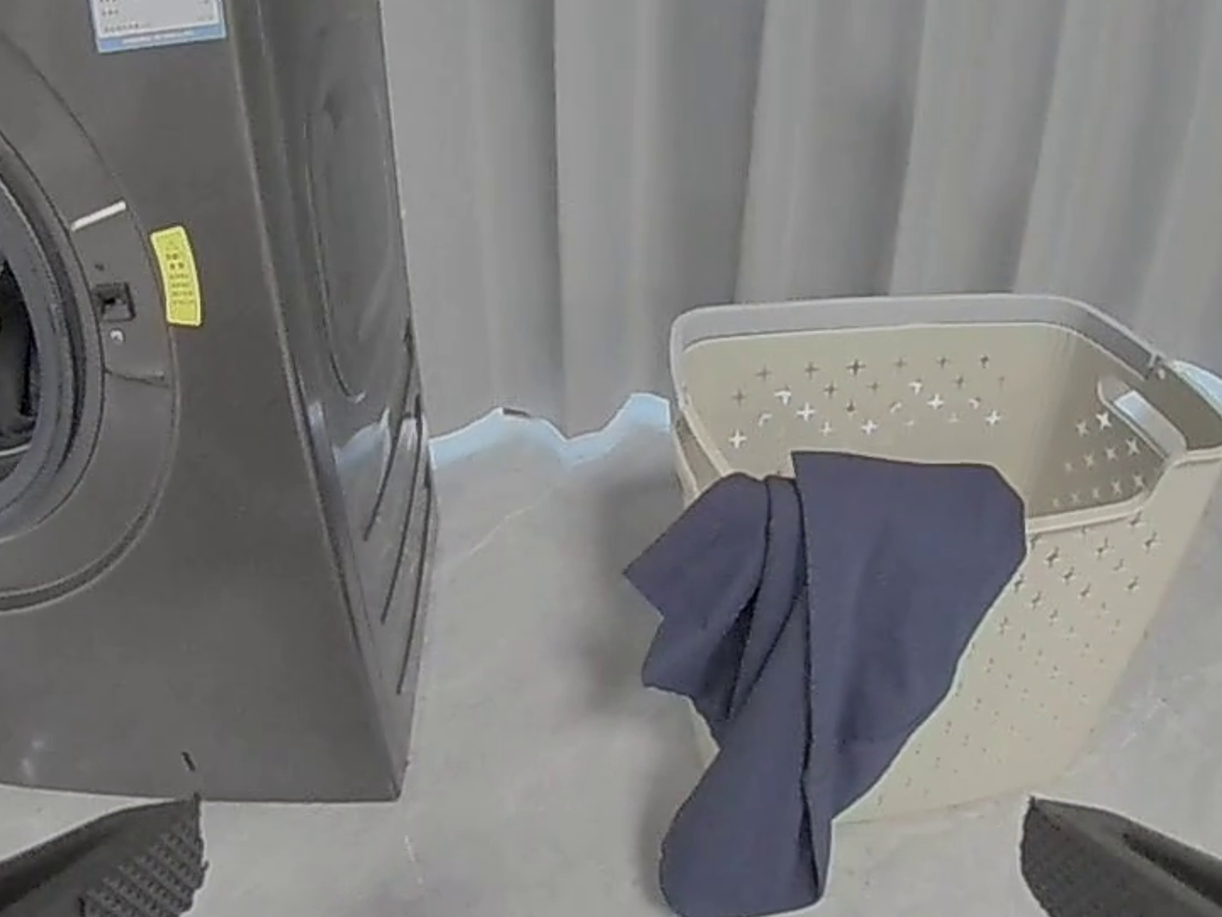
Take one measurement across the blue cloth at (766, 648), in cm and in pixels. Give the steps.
True span ≈ 20.3 cm
Edge pixels: (631, 564), (908, 736)
Apparent span = sqrt((908 - 631)^2 + (736 - 564)^2) = 326 px
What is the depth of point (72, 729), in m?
0.612
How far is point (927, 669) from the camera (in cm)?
48.4
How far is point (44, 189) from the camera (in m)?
0.423
